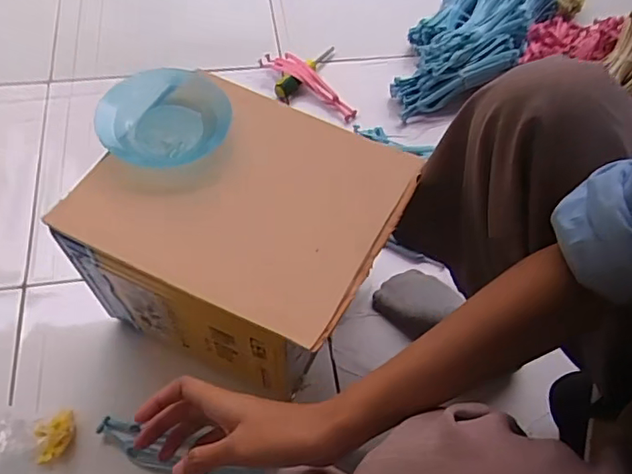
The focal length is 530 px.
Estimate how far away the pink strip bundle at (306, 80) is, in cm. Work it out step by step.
Opposite edges: (265, 54), (357, 114)
Real size ~ 19.0 cm
Size in the image = sqrt((357 - 265)**2 + (114 - 54)**2) = 110 px
Distance = focal length * real size / size in the image = 530 * 19.0 / 110 = 91.5 cm
